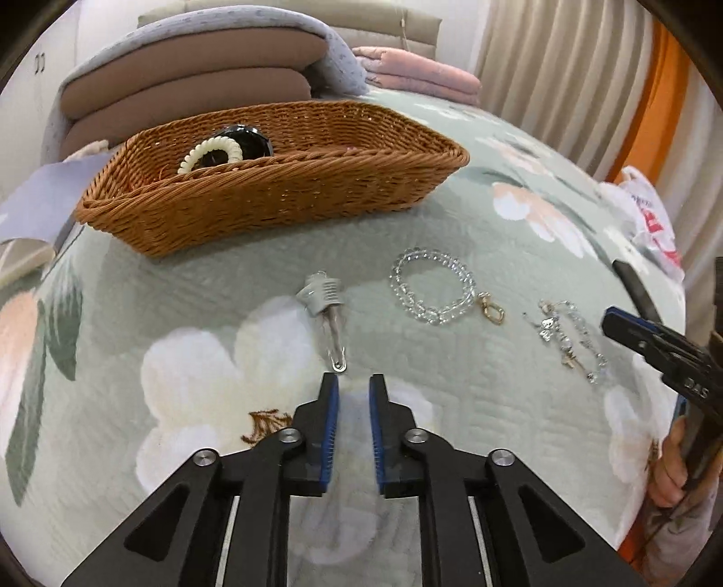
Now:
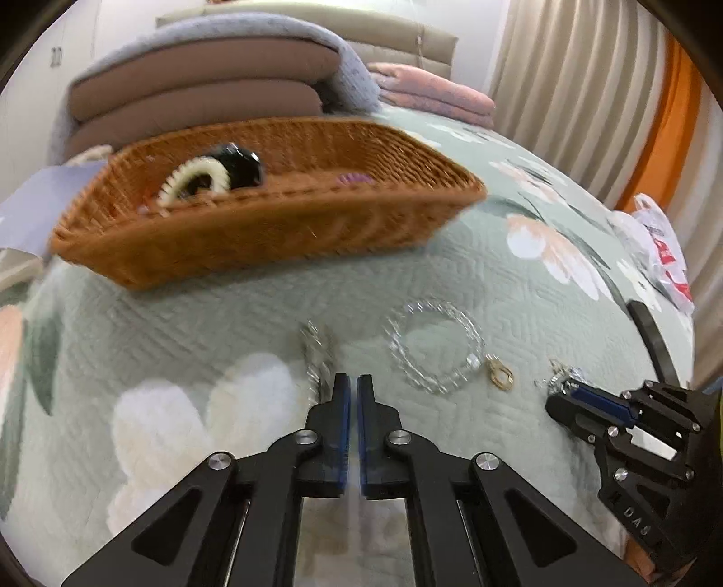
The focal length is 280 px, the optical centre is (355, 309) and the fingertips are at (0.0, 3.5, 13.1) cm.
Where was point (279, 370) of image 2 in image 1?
[298, 310]
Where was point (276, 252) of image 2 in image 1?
[288, 214]
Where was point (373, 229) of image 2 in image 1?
[373, 192]
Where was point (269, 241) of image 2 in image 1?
[282, 204]
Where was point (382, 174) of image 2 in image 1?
[375, 148]
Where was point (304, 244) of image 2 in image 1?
[313, 207]
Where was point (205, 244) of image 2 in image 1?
[225, 207]
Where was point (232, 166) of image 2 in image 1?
[242, 142]
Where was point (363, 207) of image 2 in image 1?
[364, 170]
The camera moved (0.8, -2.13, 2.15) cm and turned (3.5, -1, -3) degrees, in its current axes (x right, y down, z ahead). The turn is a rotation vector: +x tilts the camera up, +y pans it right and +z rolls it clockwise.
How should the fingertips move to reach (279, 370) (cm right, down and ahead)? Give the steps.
Match in image 1: (298, 310)
Lens distortion: small
Without the rotation = (298, 310) rotated by (-3.5, 1, 3) degrees = (303, 324)
Disparity in y = 324 − 370 = -46 px
Pixels from centre = 324 − 309 = 15 px
Depth = (focal length × move down − pixels from centre × move ahead) ÷ disparity = (280 × (-2.13) − 15 × 2.15) ÷ (-46) = (-596.4 − 32.25) ÷ (-46) = -628.65 ÷ (-46) = 13.7 cm
Right of the camera ≈ -3.9 cm
Down from the camera ≈ 3.1 cm
From the fingertips = (right, down, depth) − fingertips = (-3.9, 3.1, 13.7) − (0.0, 3.5, 13.1) = (-3.9, -0.4, 0.6) cm
Is that point where the fingertips would close? maybe
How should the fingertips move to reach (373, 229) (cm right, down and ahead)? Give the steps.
Match in image 1: (373, 192)
Lens distortion: too large to triangulate
Depth by eye ≈ 16.9 cm
Right of the camera ≈ 1.1 cm
Down from the camera ≈ -5.0 cm
From the fingertips = (right, down, depth) − fingertips = (1.1, -5.0, 16.9) − (0.0, 3.5, 13.1) = (1.1, -8.5, 3.8) cm
Is that point where the fingertips would close? no
